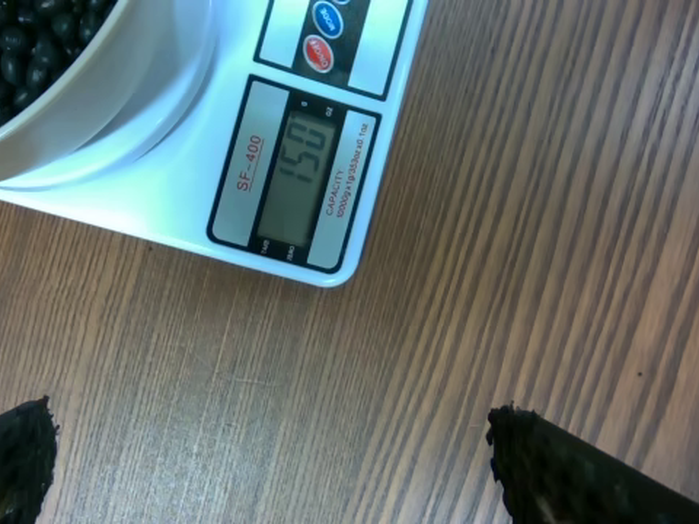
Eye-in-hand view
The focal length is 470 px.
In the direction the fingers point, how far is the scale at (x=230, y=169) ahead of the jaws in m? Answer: 0.112 m.
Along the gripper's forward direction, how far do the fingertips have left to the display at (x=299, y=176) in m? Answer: 0.113 m.
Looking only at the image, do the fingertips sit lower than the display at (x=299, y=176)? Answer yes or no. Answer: Yes.
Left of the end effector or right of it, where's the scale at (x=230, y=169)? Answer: Left.
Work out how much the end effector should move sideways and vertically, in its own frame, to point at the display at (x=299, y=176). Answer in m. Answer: 0.006 m right, then 0.020 m up.
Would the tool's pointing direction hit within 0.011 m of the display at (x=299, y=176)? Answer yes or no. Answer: No.
